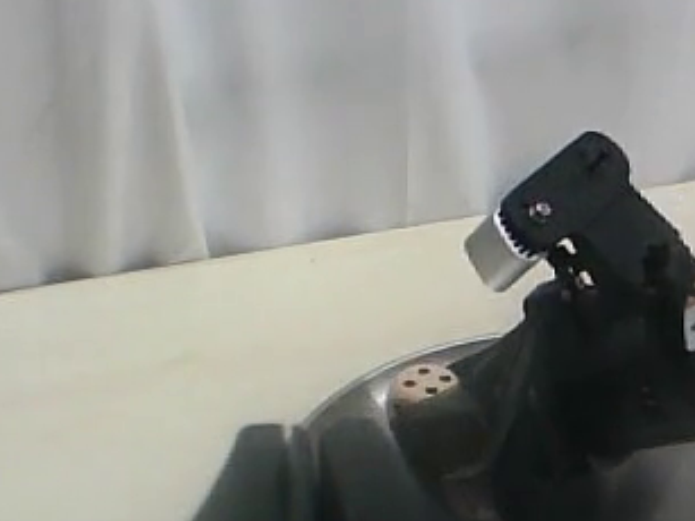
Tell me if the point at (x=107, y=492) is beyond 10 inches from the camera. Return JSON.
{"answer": true}
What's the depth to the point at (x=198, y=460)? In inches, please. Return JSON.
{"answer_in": 20}
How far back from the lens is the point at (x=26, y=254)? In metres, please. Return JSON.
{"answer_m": 0.68}
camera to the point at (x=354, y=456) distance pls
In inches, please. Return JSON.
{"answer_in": 4}
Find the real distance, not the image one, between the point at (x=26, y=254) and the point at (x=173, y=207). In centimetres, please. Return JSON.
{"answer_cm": 9}
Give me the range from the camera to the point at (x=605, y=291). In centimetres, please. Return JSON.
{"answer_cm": 38}
